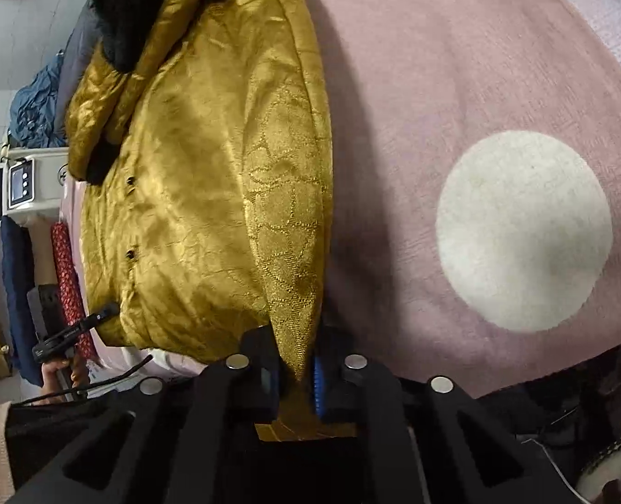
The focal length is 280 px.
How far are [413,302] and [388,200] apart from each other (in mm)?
42

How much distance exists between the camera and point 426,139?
0.09 meters

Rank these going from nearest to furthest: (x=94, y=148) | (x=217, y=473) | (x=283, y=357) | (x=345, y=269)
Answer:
(x=217, y=473) → (x=283, y=357) → (x=345, y=269) → (x=94, y=148)

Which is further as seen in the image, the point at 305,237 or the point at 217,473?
the point at 305,237

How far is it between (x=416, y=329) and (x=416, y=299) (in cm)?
1.3

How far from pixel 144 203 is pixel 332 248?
0.590 feet

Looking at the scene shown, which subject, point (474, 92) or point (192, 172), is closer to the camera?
point (474, 92)

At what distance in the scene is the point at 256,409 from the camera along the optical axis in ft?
0.22

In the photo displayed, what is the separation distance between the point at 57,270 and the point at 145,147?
0.82 meters

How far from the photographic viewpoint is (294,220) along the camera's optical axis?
92 millimetres

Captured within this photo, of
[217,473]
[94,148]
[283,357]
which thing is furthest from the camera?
[94,148]

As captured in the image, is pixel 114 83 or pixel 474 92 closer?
pixel 474 92

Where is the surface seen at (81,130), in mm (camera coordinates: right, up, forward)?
(-299, 157, 251)

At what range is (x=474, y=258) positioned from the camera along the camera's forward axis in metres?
0.09

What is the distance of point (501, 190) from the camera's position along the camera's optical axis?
0.08 meters

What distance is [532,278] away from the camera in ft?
0.25

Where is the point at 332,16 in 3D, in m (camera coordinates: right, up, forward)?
(0.013, 0.115, 0.102)

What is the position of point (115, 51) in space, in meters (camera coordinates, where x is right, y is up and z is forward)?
(-0.177, 0.184, 0.161)

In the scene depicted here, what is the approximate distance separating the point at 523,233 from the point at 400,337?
0.07 m

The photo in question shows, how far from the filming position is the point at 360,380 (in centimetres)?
7.3

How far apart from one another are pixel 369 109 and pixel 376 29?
0.04 metres

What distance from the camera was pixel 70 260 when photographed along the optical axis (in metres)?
0.68

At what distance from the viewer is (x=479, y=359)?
94 millimetres
